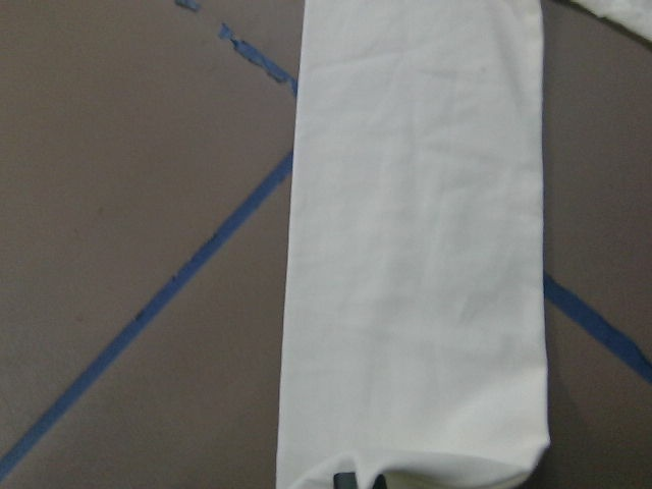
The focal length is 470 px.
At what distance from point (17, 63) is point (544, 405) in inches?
18.22

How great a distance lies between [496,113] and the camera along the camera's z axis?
0.265 metres

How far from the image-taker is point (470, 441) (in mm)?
216

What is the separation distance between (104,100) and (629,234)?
1.163 feet

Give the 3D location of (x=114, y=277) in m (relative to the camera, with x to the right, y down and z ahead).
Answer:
(-0.136, 0.019, 0.303)

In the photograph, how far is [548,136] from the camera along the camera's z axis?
0.841 ft

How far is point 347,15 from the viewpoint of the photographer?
1.024ft

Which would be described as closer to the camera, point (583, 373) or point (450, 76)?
point (583, 373)

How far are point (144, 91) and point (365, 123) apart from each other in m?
0.174

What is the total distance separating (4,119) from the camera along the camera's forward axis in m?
0.379

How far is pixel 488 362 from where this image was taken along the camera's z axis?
0.226 metres

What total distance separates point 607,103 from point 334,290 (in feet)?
0.583

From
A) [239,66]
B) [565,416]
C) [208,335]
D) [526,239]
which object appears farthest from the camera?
[239,66]

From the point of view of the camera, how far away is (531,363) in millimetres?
222

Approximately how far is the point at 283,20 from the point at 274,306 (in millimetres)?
203

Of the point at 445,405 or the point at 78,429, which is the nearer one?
the point at 445,405

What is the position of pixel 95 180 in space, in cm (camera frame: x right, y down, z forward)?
(-16.3, -4.7, 33.3)

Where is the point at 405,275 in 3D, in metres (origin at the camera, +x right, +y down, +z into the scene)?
(0.042, 0.015, 0.249)

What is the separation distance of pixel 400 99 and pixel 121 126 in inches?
7.94

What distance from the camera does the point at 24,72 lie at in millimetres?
391

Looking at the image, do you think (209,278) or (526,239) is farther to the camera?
(209,278)

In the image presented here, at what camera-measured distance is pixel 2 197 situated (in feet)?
1.158

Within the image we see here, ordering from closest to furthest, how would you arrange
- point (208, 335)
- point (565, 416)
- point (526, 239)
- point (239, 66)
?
point (565, 416), point (526, 239), point (208, 335), point (239, 66)
